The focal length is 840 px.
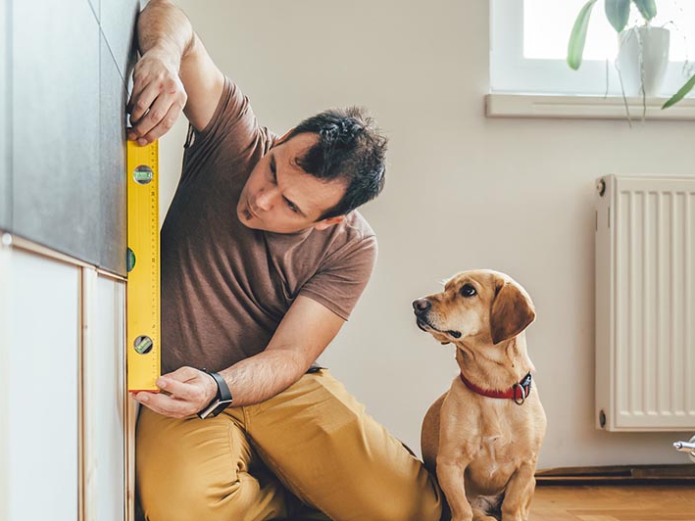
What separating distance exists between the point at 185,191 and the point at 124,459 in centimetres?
55

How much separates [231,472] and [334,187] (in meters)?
0.53

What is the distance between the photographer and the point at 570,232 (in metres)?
2.32

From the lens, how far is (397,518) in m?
1.61

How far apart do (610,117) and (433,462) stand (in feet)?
3.69

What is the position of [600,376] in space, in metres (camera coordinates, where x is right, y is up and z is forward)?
(0.68, -0.31, 2.27)

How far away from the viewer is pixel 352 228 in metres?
1.72

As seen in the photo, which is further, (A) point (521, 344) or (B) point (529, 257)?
(B) point (529, 257)

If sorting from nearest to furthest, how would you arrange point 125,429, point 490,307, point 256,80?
1. point 125,429
2. point 490,307
3. point 256,80

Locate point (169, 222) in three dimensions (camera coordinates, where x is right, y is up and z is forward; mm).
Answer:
(-343, 72, 1609)

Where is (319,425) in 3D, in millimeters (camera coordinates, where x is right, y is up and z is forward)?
(-53, -308, 1568)

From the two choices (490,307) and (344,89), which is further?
(344,89)

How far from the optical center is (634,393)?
2224 millimetres

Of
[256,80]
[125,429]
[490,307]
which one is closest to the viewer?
[125,429]

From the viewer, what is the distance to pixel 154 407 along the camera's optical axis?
1.29 metres

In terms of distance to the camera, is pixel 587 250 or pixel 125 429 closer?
pixel 125 429

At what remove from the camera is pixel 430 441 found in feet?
5.74

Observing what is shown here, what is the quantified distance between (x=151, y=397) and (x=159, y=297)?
0.54 ft

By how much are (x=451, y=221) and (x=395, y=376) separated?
44cm

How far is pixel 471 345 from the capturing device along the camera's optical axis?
1630 millimetres

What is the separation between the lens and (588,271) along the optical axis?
2.32 metres

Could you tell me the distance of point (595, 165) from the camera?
233 cm

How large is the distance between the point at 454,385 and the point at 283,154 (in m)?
0.58
